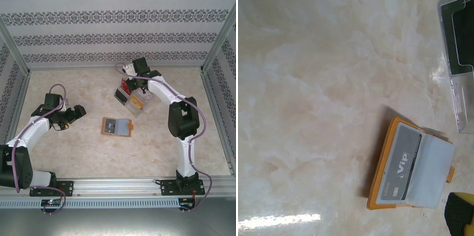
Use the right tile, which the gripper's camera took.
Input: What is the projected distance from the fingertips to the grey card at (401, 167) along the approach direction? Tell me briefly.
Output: Looks like 0.137 metres.
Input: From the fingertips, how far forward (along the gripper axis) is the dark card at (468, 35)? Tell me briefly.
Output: 0.231 metres forward.
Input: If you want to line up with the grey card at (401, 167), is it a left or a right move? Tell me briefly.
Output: My answer: right.
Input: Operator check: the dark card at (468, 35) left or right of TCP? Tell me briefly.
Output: It's right for the dark card at (468, 35).
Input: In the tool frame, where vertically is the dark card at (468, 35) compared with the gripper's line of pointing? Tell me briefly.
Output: Estimate: 0.051 metres up.
